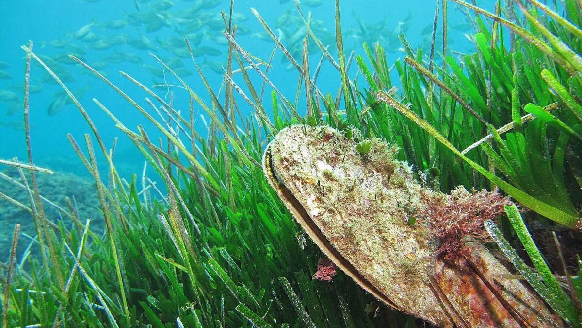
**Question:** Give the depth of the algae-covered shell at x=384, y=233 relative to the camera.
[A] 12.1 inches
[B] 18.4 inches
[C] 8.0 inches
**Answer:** B

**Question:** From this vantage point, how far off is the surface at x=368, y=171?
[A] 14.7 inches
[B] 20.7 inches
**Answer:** B

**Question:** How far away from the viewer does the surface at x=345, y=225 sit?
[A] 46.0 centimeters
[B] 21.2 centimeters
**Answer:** A

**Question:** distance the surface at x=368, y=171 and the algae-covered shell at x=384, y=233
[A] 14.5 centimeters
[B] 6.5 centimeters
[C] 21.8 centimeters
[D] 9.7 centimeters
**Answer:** D

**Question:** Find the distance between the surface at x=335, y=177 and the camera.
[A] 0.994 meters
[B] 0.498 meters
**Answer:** B

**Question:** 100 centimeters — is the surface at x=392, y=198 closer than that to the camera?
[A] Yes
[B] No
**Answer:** A

